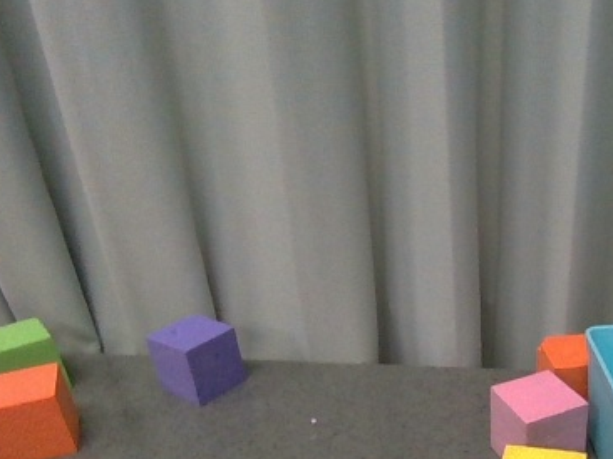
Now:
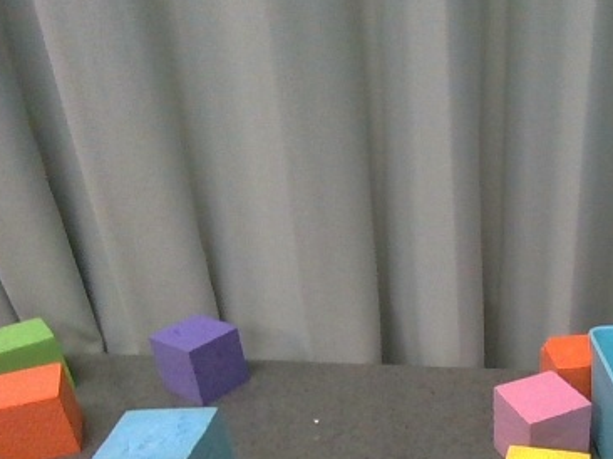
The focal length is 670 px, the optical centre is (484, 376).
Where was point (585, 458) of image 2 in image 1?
[581, 457]
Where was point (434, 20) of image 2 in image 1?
[430, 21]
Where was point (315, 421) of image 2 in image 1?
[312, 421]
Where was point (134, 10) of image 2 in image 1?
[131, 11]
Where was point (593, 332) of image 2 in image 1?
[590, 332]
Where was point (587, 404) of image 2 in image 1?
[583, 404]
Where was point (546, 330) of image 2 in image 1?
[543, 330]
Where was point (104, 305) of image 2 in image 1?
[101, 306]
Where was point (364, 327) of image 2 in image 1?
[361, 327]
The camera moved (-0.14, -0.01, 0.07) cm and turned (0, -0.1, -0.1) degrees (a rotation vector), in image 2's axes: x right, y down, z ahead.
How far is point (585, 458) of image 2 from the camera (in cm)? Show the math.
Same point in image 1: (581, 457)
Lens distortion: small
Corrected for the turn = (581, 457) rotated by (0, 0.1, 0.1) degrees = (582, 457)
Disparity in x = 582 - 585 = -3 px, too small to triangulate
Estimated depth: about 46.2 cm
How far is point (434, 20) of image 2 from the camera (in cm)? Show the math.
Same point in image 1: (430, 21)
Lens distortion: small
Corrected for the turn = (430, 21) rotated by (0, 0.1, 0.1) degrees = (432, 21)
Disparity in x = 432 - 434 = -2 px, too small to triangulate
Estimated depth: about 54.0 cm
